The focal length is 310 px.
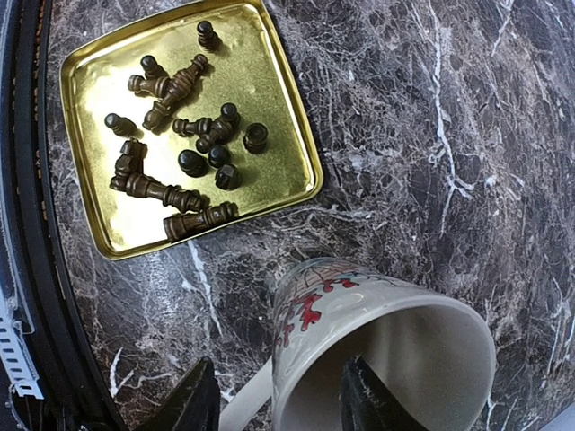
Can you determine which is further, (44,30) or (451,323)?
(44,30)

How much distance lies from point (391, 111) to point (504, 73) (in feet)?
0.512

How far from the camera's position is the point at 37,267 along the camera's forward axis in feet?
0.674

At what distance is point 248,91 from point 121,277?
171 millimetres

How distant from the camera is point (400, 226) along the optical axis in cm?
23.1

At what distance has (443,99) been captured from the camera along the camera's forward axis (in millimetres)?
229

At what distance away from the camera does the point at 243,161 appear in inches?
8.49

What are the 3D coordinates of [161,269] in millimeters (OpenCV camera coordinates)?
(-88, 40, 216)

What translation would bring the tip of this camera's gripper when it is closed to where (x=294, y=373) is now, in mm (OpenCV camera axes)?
(4, -4, -8)

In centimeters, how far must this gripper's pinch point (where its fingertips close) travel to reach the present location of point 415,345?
9.3

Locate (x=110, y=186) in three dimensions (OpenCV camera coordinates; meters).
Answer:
(-0.119, -0.021, 0.195)

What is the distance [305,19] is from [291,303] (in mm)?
215

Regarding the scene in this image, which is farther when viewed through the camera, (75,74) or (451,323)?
(75,74)

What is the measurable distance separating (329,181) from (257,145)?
5.9cm

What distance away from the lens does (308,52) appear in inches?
8.58

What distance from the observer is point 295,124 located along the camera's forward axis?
219 millimetres

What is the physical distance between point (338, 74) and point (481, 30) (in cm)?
18.1

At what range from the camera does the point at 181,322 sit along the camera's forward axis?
0.219 metres

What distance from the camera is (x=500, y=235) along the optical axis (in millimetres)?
240

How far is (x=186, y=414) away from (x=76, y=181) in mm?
213

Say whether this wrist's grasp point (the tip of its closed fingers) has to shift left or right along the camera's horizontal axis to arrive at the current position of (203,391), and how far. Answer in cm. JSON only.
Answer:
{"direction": "left", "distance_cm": 2.2}

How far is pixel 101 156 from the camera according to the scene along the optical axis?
0.206 meters

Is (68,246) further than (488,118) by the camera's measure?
No

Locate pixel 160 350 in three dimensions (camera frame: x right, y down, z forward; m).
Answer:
(-0.095, 0.108, 0.218)

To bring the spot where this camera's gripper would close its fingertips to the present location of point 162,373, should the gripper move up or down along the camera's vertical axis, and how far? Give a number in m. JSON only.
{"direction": "down", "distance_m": 0.078}
